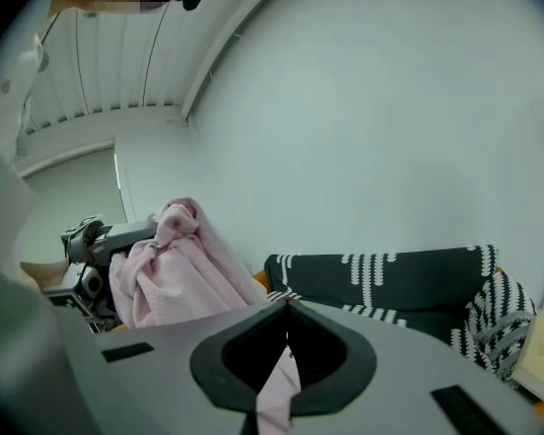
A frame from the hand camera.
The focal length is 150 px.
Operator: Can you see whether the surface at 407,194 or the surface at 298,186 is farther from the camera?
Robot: surface at 298,186
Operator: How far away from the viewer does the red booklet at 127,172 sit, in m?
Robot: no red booklet visible
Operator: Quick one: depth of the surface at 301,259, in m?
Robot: 1.080
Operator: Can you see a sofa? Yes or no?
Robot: yes
